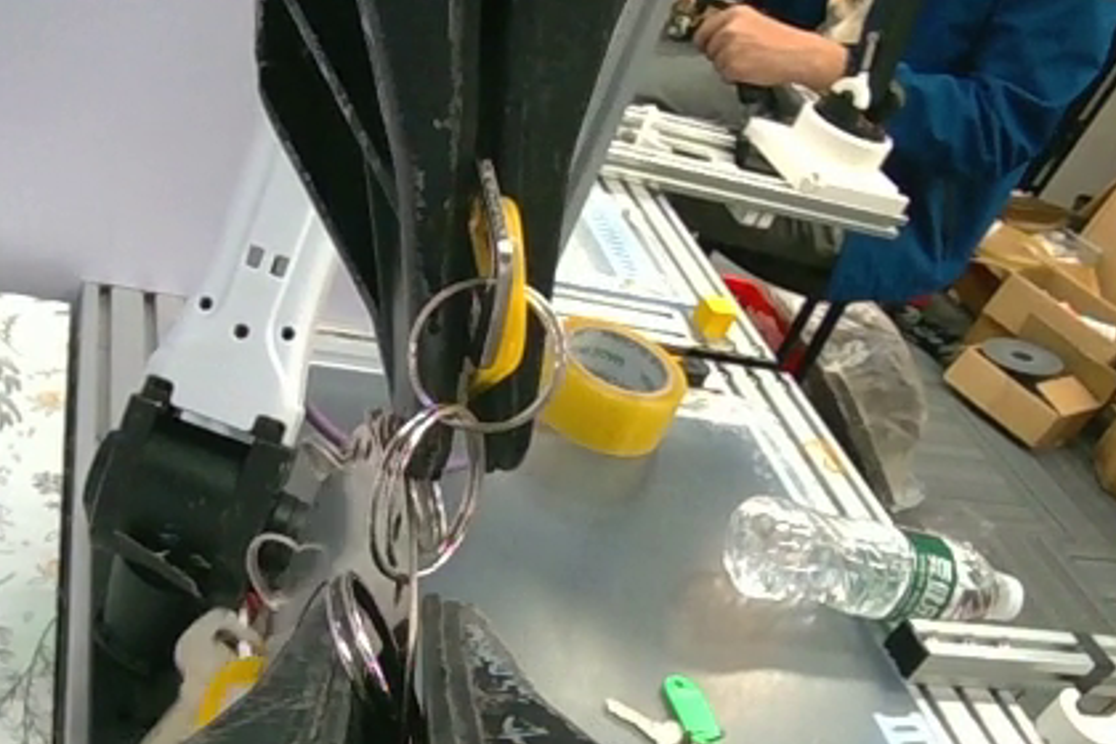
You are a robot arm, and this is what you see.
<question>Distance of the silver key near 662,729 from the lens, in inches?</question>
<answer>The camera is 24.3 inches from the silver key near 662,729.</answer>
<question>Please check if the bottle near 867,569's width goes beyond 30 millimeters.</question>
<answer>yes</answer>
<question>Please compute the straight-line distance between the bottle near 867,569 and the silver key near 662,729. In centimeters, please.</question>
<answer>Looks like 19.8 centimeters.</answer>
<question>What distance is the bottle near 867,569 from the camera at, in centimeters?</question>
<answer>I'd say 71.9 centimeters.</answer>
